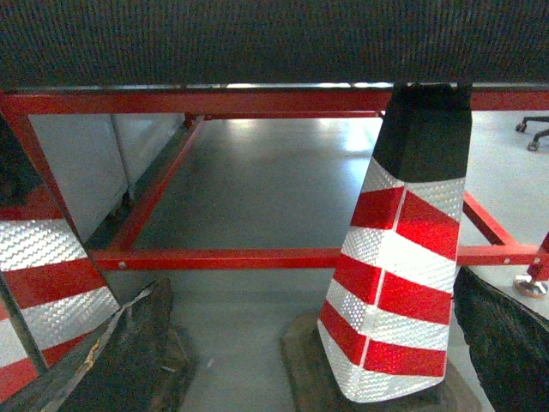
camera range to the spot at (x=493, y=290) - 3.4 inches
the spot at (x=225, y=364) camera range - 31.3 inches
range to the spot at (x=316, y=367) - 29.9 inches
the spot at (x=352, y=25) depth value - 4.4 inches
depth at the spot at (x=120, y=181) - 49.8 inches
